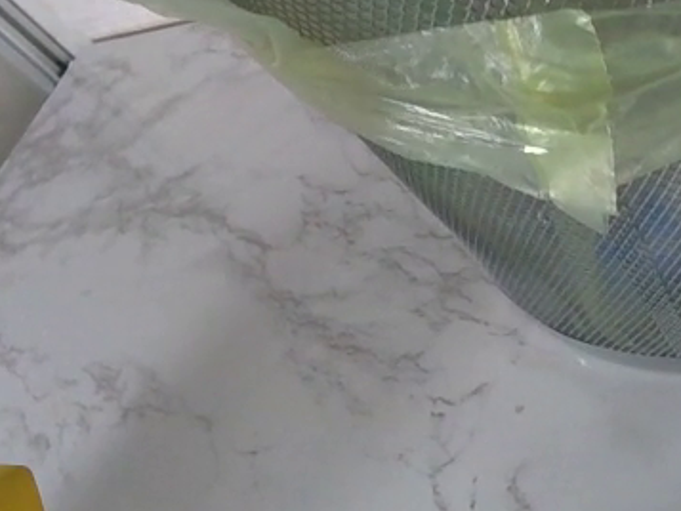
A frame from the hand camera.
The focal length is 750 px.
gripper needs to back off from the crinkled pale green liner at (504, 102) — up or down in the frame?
down
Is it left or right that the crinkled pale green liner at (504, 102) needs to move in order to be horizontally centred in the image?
left
